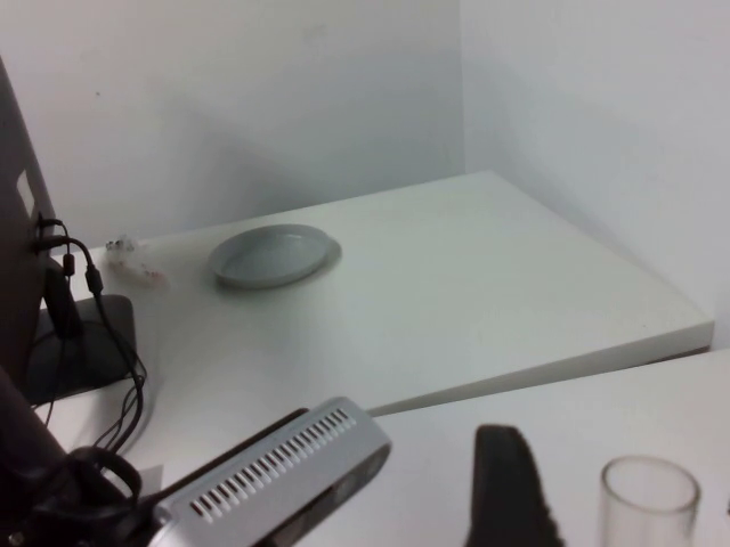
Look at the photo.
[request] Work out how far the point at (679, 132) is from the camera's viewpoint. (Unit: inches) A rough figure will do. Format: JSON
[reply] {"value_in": 28}
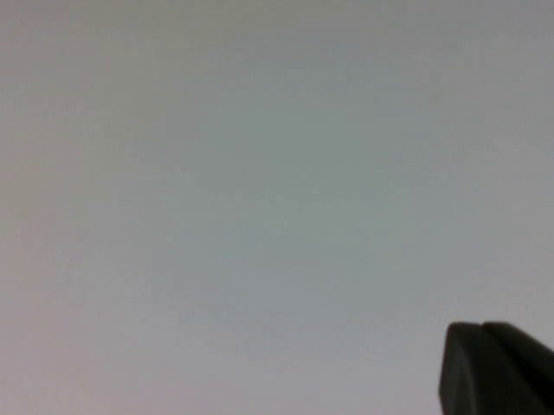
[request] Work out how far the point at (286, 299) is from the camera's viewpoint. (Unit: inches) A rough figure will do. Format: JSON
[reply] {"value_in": 19}
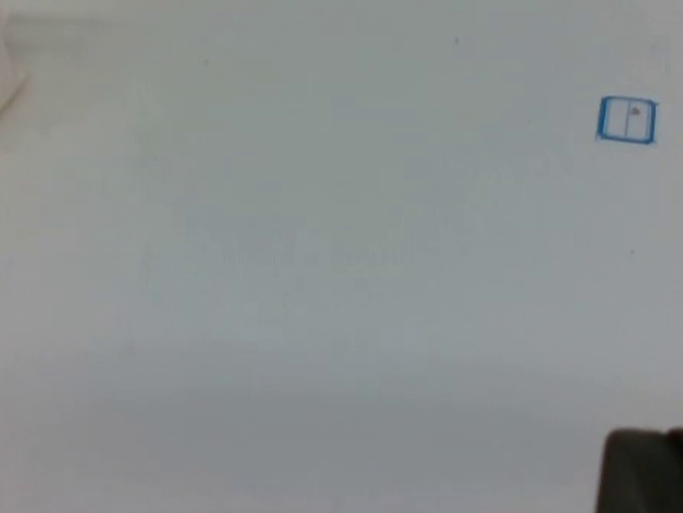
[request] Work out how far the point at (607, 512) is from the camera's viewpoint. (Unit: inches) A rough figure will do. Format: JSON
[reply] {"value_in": 4}
